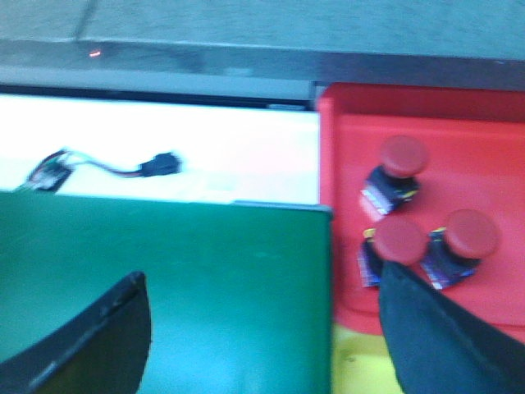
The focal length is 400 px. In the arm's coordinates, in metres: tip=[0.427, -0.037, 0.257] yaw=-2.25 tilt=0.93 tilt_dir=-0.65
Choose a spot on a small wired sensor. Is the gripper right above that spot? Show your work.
Small wired sensor: pixel (107, 170)
Where the gripper would land: (283, 380)
Error right in the picture ≈ -0.174 m
Error up in the picture ≈ 0.208 m
Picture right, in the arm's axes = (cos(yaw), sin(yaw)) = (cos(-2.25), sin(-2.25)) = (-0.628, -0.778)
Picture up, in the arm's axes = (-sin(yaw), cos(yaw)) = (0.778, -0.628)
Move = error right × picture right + error up × picture up = -0.174 × (-0.628, -0.778) + 0.208 × (0.778, -0.628) = (0.271, 0.005) m
Target = tip + move = (0.427, -0.037) + (0.271, 0.005) = (0.698, -0.032) m
Distance to move = √(0.271² + 0.005²) = 0.271 m
Lined up (within 0.02 m)? 0.271 ≥ 0.02, so no
